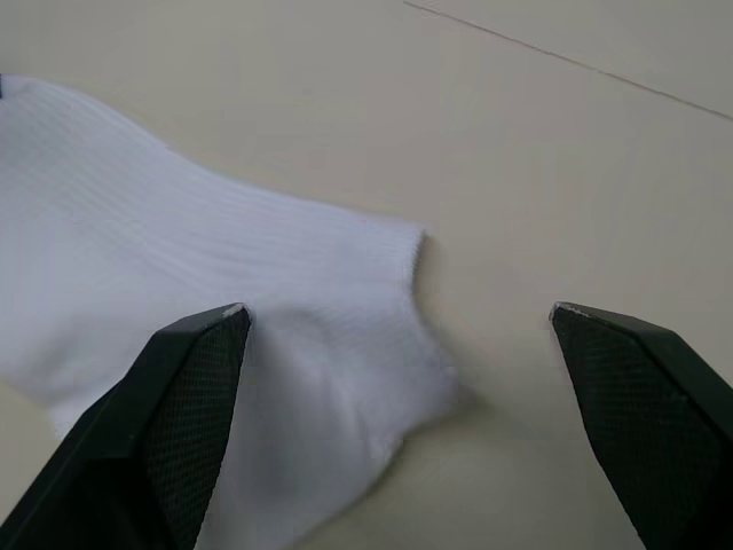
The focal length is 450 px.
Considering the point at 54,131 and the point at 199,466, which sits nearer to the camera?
the point at 199,466

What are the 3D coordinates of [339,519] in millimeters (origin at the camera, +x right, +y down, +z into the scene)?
(-6, 52, 94)

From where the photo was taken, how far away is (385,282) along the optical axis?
0.376ft

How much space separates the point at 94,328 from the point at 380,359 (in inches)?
2.97

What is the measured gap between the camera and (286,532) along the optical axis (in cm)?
9.3

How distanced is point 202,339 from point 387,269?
55 mm

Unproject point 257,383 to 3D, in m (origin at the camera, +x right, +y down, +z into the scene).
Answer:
(-0.026, 0.026, 0.105)

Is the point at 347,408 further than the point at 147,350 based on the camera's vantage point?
Yes

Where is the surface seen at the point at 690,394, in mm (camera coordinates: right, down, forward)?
(45, 17, 61)

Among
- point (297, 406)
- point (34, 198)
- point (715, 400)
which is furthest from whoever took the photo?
point (34, 198)

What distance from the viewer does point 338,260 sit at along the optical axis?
0.120 m

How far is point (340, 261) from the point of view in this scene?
0.119m

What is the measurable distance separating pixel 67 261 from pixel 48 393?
0.133 ft

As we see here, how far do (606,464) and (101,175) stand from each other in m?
0.166

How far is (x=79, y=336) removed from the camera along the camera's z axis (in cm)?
11.6

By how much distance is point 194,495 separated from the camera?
69 millimetres

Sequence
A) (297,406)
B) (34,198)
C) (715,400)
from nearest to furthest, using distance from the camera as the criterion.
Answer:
(715,400)
(297,406)
(34,198)

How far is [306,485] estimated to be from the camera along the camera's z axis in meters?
0.097

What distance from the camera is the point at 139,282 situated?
0.407ft

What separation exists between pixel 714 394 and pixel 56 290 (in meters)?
0.150

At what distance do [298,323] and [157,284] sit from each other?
4.4 cm

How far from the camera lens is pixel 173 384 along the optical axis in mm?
64

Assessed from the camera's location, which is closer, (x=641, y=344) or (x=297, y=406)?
(x=641, y=344)
